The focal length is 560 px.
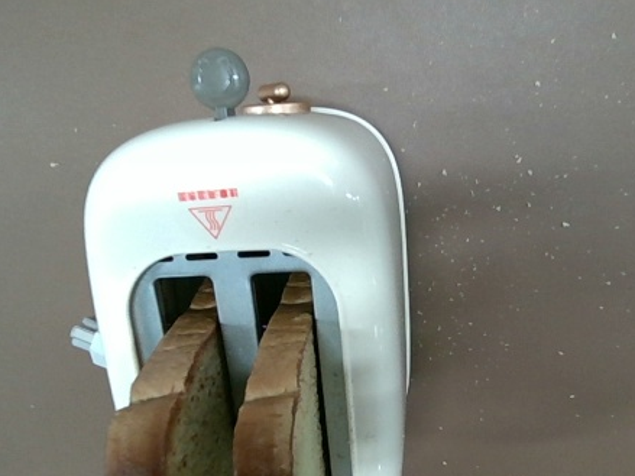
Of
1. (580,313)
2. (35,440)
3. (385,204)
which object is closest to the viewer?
(385,204)

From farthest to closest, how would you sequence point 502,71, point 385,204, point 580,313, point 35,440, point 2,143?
point 35,440
point 2,143
point 580,313
point 502,71
point 385,204

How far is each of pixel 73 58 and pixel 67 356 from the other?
0.215 metres

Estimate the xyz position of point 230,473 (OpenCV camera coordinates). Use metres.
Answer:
(-0.039, 0.106, 0.247)

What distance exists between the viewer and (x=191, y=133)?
226mm

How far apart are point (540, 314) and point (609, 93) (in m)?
0.151

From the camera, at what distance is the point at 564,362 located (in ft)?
1.251

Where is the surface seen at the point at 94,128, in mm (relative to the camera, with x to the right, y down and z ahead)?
(-148, -72, 396)

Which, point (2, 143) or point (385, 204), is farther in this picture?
point (2, 143)

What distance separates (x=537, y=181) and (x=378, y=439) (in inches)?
8.22

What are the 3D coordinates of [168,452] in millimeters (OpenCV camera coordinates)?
(-48, 70, 183)

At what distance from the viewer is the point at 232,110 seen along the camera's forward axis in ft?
0.794

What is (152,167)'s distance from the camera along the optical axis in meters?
0.226

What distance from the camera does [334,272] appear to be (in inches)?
8.82

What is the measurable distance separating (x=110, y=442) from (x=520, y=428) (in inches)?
12.46

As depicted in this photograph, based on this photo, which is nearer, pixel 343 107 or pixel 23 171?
pixel 343 107

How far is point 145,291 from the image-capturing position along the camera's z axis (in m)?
0.242

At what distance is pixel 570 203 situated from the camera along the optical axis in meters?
0.358

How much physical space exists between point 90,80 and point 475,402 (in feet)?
1.136

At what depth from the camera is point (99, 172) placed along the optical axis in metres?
0.236

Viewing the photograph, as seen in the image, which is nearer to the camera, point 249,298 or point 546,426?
point 249,298

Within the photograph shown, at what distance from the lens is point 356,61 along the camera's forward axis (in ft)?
1.184

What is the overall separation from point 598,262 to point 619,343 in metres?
0.063
